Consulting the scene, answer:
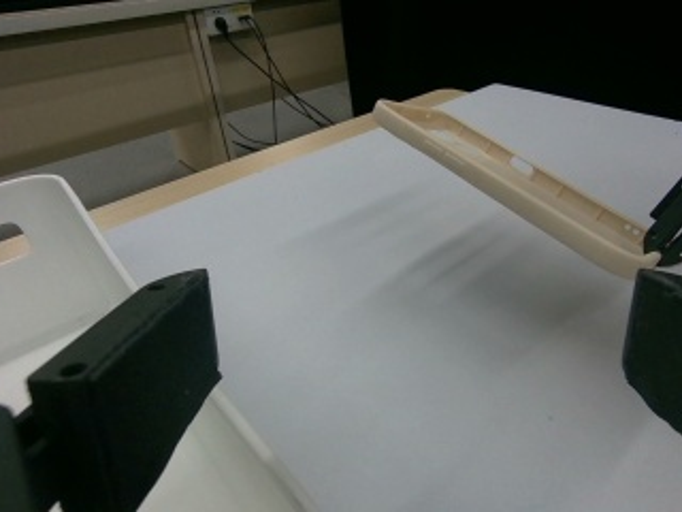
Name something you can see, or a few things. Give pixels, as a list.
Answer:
- case (508, 176)

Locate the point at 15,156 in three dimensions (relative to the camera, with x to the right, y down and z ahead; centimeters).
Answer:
(-95.2, -29.2, 144.6)

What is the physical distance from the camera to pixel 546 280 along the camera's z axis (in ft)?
0.967

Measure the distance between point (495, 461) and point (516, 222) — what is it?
0.685ft

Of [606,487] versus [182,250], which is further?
[182,250]

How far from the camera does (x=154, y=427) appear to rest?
7.5 cm

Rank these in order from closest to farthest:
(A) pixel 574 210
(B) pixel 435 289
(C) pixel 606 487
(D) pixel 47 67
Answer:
(C) pixel 606 487
(A) pixel 574 210
(B) pixel 435 289
(D) pixel 47 67

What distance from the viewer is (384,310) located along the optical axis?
0.287 meters

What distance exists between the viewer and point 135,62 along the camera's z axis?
1.509 m

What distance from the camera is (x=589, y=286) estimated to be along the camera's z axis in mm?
285

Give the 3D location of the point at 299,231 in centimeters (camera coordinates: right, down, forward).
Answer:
(-3.2, -2.0, 37.4)

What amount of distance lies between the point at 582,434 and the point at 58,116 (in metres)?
1.654

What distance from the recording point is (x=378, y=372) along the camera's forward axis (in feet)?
0.805

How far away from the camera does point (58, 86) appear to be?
142.5cm

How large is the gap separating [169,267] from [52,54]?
1373mm

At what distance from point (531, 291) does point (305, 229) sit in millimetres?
180

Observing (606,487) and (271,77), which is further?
(271,77)

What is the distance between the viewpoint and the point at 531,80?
3.843ft
